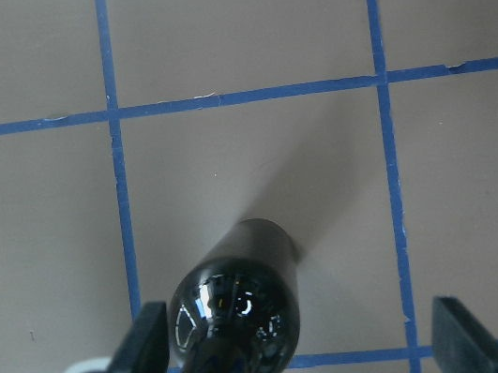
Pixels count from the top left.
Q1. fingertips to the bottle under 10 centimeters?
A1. yep

